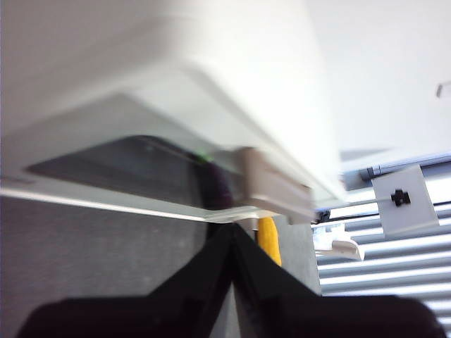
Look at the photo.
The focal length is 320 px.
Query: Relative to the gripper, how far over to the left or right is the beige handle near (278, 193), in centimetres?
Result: 2.6 to the right
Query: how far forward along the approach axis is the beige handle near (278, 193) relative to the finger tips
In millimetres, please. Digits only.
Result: 59
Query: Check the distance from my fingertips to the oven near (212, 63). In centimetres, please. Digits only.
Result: 6.7
